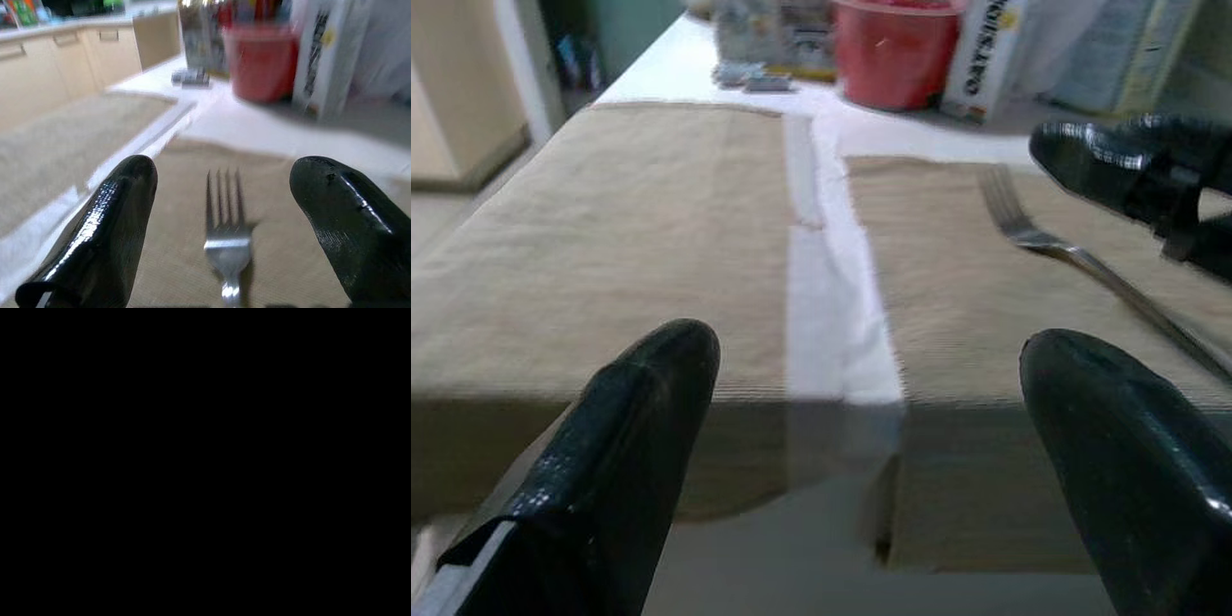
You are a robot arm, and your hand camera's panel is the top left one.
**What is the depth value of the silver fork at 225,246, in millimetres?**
146 mm

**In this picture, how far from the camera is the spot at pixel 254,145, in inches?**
9.4 in

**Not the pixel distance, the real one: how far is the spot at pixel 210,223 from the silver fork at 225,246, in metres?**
0.020 m

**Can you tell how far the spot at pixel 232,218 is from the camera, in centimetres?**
16.4 cm

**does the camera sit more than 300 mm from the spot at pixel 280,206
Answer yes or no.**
no

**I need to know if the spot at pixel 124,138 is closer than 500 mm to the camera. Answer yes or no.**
yes

